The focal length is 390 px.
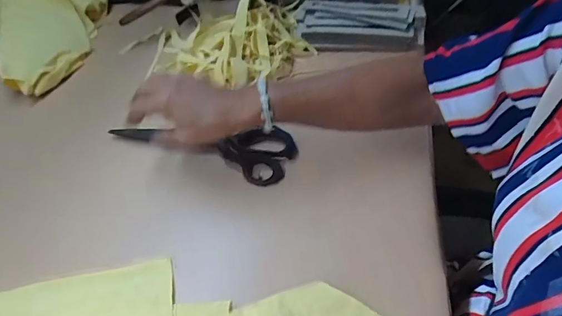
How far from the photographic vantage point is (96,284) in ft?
1.21

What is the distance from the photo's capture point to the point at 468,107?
333 millimetres

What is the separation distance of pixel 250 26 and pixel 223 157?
8.04 inches

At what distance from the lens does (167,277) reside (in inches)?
14.60

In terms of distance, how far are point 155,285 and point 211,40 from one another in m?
0.34

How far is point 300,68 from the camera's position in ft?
1.89

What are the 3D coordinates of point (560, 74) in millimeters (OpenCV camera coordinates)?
(181, -54, 256)

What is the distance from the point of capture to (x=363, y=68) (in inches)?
15.71

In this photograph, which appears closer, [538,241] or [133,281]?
[538,241]

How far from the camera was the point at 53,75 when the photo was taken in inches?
22.82

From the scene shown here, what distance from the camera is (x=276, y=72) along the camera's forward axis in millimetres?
551

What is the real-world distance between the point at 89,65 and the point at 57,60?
54 mm

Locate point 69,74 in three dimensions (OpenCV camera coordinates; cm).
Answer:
(-31.7, -12.5, 59.1)

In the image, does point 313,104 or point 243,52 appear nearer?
point 313,104

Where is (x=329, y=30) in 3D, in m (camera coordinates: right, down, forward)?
(0.071, -0.189, 0.583)

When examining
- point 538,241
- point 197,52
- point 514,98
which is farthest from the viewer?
point 197,52

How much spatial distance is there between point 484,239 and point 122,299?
0.72 m

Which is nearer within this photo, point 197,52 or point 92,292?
point 92,292

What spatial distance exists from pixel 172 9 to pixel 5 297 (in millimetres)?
471

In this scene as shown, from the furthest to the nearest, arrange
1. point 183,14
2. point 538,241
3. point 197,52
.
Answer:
point 183,14 → point 197,52 → point 538,241

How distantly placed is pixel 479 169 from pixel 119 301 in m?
0.71

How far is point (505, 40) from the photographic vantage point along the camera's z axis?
292mm

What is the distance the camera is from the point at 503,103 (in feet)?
1.06
